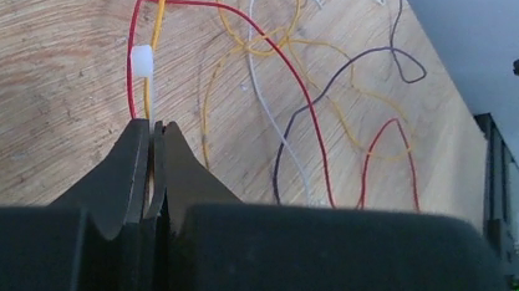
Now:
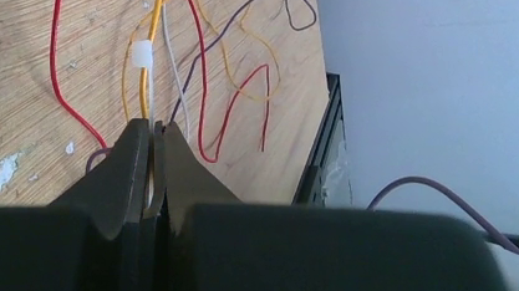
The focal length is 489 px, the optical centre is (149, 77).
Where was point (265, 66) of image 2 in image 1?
[394, 120]
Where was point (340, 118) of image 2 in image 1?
[510, 161]
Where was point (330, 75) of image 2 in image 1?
[479, 116]
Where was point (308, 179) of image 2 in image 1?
[492, 236]
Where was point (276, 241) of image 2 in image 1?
on the gripper
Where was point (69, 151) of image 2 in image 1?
hidden
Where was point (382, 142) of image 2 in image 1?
out of view
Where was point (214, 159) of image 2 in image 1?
hidden
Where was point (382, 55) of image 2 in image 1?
out of view
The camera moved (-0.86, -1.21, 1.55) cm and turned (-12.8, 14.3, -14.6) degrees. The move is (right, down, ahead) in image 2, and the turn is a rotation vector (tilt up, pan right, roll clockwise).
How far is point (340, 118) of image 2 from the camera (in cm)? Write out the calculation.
Match in image 1: (510, 161)
Lens distortion: too large to triangulate
Depth by eye: about 74.9 cm
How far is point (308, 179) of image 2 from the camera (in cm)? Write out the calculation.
Match in image 1: (492, 236)
Lens distortion: too large to triangulate
Depth by eye: about 54.0 cm
